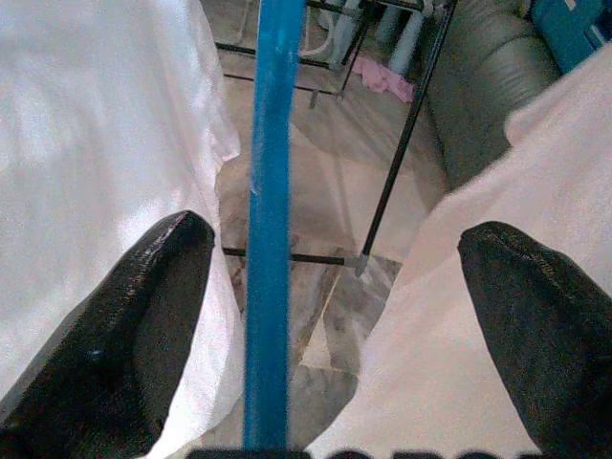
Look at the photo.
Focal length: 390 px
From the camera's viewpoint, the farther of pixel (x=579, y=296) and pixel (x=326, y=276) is pixel (x=326, y=276).
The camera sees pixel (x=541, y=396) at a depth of 71mm.
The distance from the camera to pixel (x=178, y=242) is 82mm.
